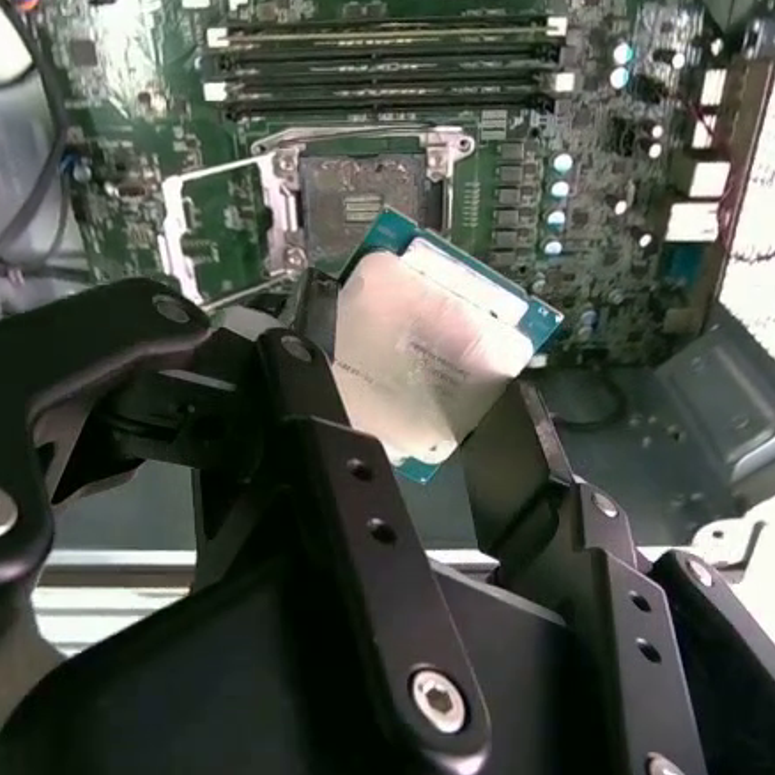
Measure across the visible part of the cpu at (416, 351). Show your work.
Real size ≈ 4.3 cm
Edges: (337, 301), (494, 400)
Apparent size = √((494 − 337)² + (400 − 301)²) = 186 px
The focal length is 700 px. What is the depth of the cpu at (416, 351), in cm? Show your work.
Distance = focal length × real size / apparent size = 700 × 4.3 / 186 = 16.2 cm
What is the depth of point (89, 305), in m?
0.10
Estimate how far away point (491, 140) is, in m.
0.32
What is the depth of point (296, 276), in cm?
35.5
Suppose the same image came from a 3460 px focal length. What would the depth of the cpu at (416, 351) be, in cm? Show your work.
Distance = focal length × real size / apparent size = 3460 × 4.3 / 186 = 80.0 cm
